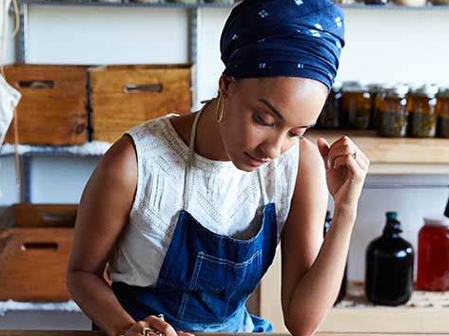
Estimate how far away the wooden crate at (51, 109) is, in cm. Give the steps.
Edge pixels: (4, 74), (88, 75)
Actual span ≈ 30.0 cm
Span in pixels = √((88 - 4)² + (75 - 74)²) = 84 px
Focal length ≈ 890 px
Depth = focal length · actual span / span in pixels = 890 · 30.0 / 84 = 317.9 cm
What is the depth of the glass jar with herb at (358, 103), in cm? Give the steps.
Edge pixels: (356, 82), (356, 130)
Actual span ≈ 18.0 cm
Span in pixels = 130 - 82 = 48 px
Depth = focal length · actual span / span in pixels = 890 · 18.0 / 48 = 333.8 cm
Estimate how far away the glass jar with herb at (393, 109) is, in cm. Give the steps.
Edge pixels: (391, 86), (391, 137)
Actual span ≈ 18.3 cm
Span in pixels = 137 - 86 = 51 px
Depth = focal length · actual span / span in pixels = 890 · 18.3 / 51 = 319.4 cm
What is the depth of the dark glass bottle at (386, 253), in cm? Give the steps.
Edge pixels: (391, 211), (388, 306)
Actual span ≈ 35.3 cm
Span in pixels = √((391 - 388)² + (306 - 211)²) = 95 px
Depth = focal length · actual span / span in pixels = 890 · 35.3 / 95 = 330.7 cm
